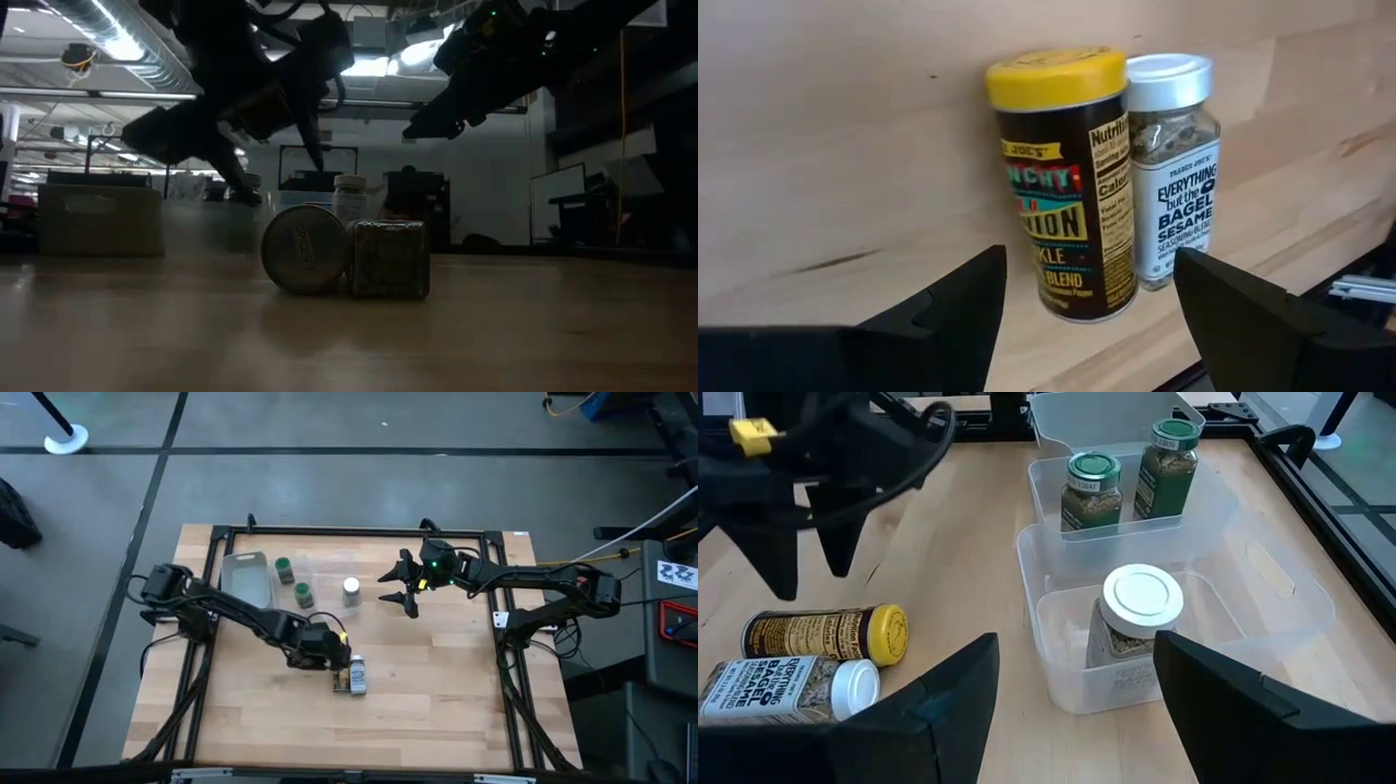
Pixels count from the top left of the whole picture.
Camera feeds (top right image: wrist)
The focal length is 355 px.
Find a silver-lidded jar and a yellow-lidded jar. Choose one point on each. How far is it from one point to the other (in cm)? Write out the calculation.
Silver-lidded jar: pixel (1173, 163), depth ~ 14.8 cm
Yellow-lidded jar: pixel (1064, 185), depth ~ 12.5 cm
Offset across the image ~ 4.8 cm
Depth offset = 14.8 - 12.5 = 2.3 cm
Total distance = sqrt(offset across the image**2 + depth offset**2) = sqrt(4.8**2 + 2.3**2) = 5.3 cm
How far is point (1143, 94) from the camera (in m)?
0.138
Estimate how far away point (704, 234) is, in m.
0.118
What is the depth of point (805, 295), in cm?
14.2
